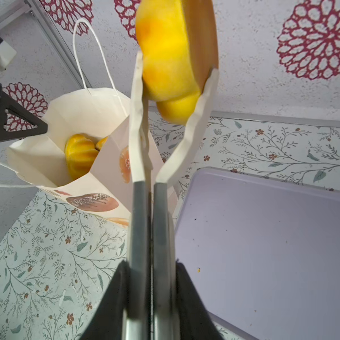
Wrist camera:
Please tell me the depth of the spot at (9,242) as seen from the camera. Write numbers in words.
Fifty-two centimetres

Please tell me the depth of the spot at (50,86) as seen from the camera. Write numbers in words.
Sixty-four centimetres

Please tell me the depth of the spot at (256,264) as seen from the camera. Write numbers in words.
Thirty-six centimetres

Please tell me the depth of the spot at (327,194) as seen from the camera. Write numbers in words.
Thirty-nine centimetres

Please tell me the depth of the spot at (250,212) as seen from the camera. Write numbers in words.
Forty-one centimetres

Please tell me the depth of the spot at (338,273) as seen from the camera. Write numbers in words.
Thirty-three centimetres

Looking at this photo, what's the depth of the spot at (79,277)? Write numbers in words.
Forty-two centimetres

